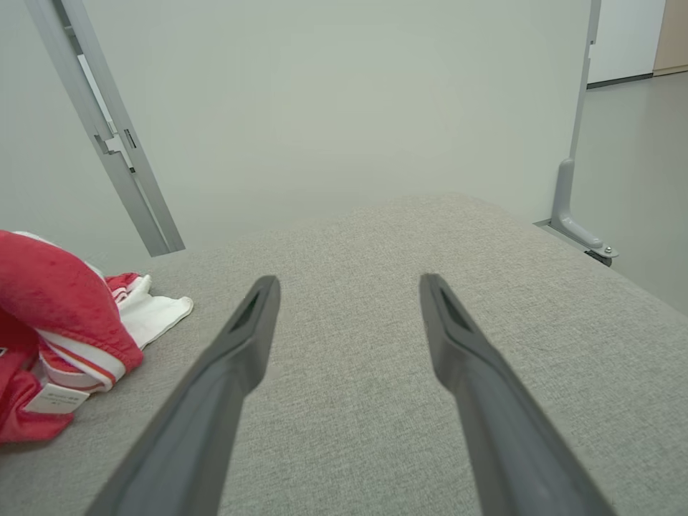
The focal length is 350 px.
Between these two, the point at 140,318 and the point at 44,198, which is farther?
the point at 44,198

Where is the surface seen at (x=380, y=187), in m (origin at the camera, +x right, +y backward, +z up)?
(0.083, -0.803, 0.160)

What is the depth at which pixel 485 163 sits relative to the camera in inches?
32.84

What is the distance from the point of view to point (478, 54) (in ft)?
2.349

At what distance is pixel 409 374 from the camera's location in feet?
0.786

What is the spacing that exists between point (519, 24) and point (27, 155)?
38.54 inches

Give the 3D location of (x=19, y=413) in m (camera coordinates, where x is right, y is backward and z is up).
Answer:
(-0.208, -0.215, -0.100)

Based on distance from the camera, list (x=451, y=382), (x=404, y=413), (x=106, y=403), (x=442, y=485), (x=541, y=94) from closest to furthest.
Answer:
(x=451, y=382) → (x=442, y=485) → (x=404, y=413) → (x=106, y=403) → (x=541, y=94)

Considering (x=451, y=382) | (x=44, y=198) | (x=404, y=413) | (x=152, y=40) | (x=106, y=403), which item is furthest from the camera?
(x=44, y=198)

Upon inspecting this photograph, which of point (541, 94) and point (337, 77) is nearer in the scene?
point (337, 77)

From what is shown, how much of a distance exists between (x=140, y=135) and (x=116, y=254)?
0.858ft

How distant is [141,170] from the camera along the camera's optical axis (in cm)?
67.4

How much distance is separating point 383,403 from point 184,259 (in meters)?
0.319

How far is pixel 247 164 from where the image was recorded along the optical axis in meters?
0.713

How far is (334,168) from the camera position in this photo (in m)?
0.758

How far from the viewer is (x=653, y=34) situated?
2713mm

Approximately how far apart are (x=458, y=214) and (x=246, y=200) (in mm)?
467

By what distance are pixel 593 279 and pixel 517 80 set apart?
631mm

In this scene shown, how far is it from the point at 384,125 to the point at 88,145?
22.47 inches

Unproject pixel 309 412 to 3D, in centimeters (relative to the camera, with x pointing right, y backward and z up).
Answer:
(-2.2, -22.6, -9.9)

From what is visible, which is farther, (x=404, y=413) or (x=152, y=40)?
(x=152, y=40)

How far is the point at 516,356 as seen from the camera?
241 millimetres

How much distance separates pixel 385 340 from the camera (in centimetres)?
26.8
